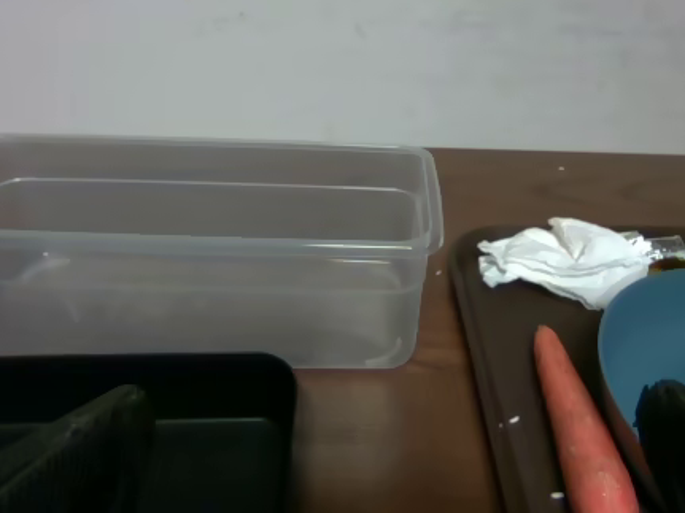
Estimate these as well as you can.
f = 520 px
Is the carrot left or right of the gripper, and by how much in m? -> 0.089 to the right
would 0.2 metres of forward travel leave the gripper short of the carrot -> no
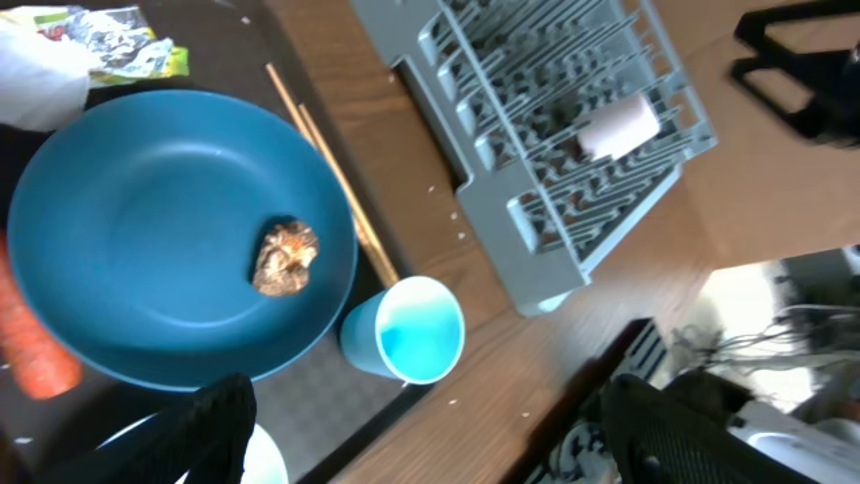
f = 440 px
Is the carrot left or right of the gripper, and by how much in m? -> 0.212 to the left
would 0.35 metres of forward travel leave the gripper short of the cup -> no
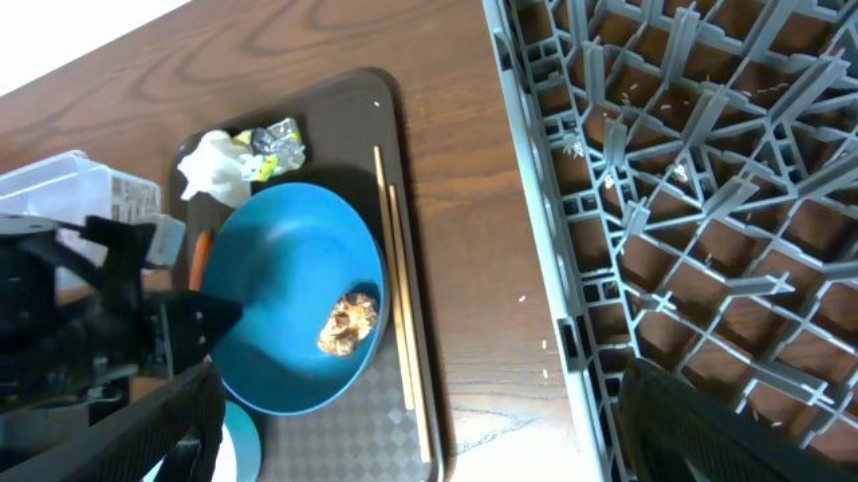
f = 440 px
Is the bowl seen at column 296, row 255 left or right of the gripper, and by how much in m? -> 0.130 to the left
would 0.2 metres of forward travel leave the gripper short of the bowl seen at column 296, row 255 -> yes
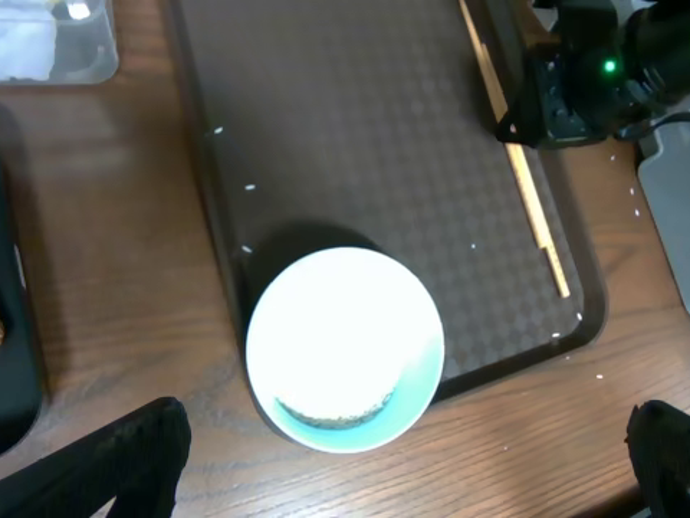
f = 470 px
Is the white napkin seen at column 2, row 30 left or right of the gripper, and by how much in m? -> 0.209 to the left
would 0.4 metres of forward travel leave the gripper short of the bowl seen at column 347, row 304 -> no
